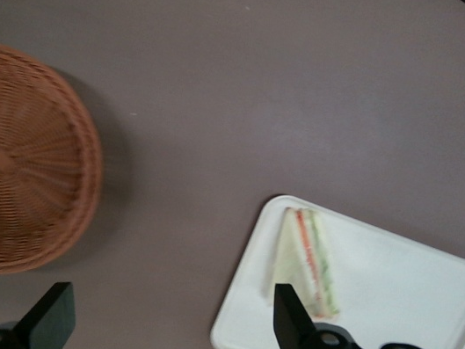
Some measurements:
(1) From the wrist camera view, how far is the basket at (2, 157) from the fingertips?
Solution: Looks like 0.408 m.
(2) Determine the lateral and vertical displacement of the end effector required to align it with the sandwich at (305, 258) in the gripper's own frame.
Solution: Move 0.166 m to the right and 0.119 m down.
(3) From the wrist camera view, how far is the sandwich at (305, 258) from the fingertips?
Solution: Looks like 0.380 m.
